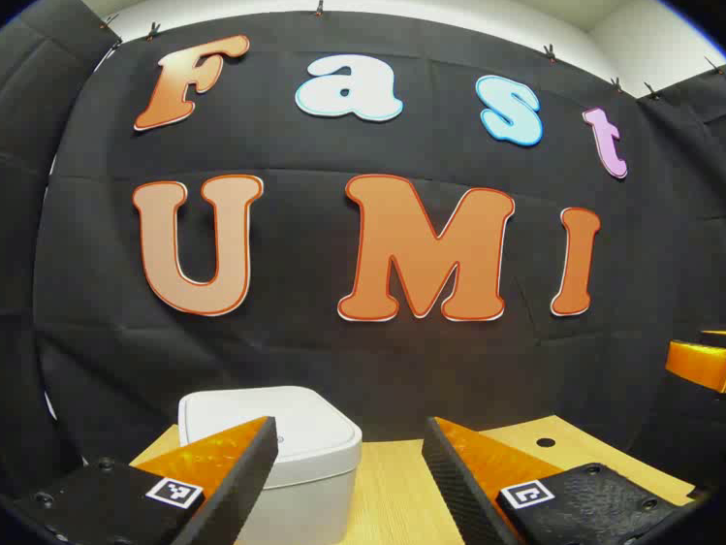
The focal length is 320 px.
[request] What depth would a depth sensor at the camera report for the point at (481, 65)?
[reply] About 663 millimetres.
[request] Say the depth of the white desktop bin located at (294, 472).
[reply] About 278 millimetres.
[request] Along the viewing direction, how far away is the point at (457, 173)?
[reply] About 639 millimetres.
